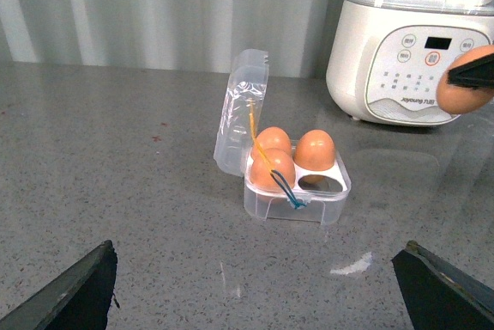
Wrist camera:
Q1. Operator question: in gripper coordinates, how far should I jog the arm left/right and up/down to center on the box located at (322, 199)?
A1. Move 7.9 cm right and 9.8 cm down.

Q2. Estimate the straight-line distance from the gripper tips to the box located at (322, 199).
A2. The gap is 22.0 cm.

